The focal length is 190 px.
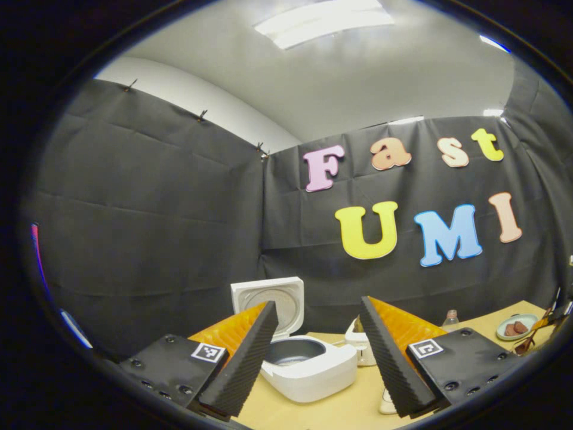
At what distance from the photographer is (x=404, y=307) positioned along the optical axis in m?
0.699

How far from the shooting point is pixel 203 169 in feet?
3.417

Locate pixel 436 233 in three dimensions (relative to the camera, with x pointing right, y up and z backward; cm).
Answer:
(72.8, -10.2, -71.9)

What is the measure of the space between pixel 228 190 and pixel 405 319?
1.214 meters

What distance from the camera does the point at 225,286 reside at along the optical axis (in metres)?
0.982

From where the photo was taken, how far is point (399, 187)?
0.903 m

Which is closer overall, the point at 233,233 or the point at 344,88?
the point at 233,233

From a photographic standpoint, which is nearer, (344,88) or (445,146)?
(445,146)

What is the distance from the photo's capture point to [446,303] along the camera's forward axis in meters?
0.570

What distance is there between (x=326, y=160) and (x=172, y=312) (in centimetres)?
138.8

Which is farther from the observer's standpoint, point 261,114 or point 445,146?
point 261,114

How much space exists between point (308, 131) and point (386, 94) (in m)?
1.550

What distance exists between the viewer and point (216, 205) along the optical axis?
1081 millimetres

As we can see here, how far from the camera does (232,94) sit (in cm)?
221.1

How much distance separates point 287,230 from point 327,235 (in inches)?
11.03

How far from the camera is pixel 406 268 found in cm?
76.4

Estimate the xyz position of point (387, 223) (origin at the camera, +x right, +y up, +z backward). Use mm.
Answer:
(515, -50, -874)
